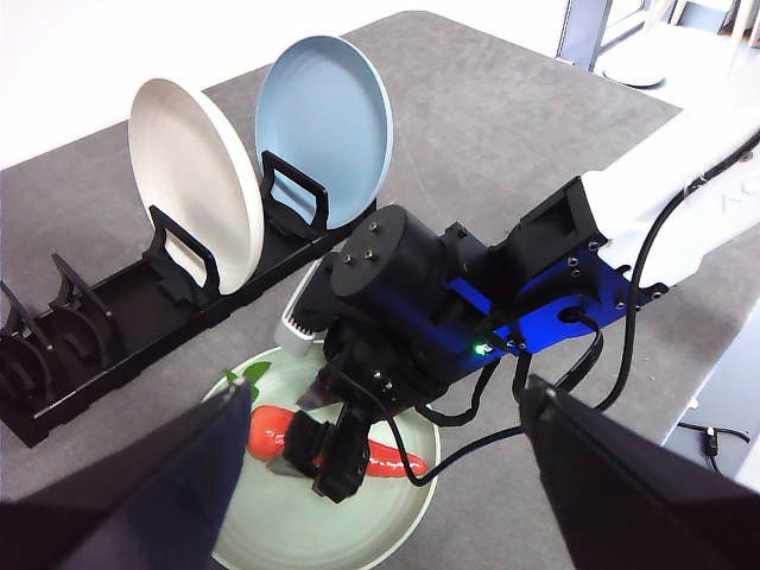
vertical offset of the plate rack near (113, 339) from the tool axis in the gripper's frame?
140 millimetres down.
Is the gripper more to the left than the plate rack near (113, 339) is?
No.
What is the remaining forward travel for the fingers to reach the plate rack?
317 millimetres.
